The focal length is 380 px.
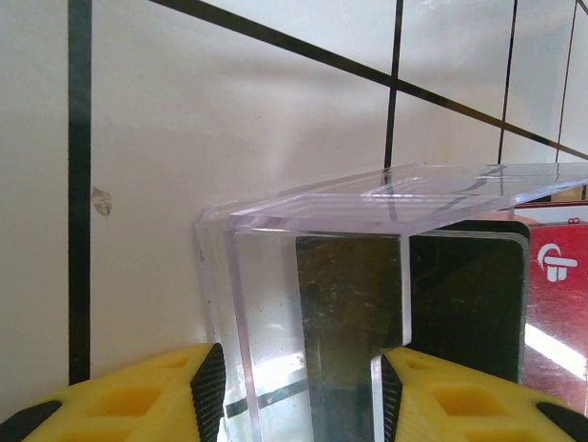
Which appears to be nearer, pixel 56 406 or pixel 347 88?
pixel 56 406

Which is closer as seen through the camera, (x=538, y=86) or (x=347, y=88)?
(x=347, y=88)

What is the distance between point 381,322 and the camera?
9.1 cm

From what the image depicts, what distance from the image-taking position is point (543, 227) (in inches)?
3.76

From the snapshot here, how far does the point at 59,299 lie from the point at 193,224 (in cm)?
3.1

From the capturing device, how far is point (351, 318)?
96 mm

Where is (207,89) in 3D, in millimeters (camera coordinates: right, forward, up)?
(-20, 88, 31)

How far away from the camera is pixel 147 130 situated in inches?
3.15

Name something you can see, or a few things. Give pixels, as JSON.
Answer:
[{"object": "clear box", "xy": [274, 279]}]

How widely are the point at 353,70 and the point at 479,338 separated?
86 mm

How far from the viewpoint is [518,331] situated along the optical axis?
0.084m

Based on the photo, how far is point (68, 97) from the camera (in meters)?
0.070

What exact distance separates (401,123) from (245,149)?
0.228 ft

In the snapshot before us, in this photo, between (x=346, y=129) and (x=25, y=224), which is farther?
(x=346, y=129)

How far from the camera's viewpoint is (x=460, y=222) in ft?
0.306

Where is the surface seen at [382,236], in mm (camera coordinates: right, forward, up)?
(21, 90, -4)

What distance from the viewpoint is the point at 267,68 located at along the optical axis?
0.323ft

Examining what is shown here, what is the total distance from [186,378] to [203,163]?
0.048 meters
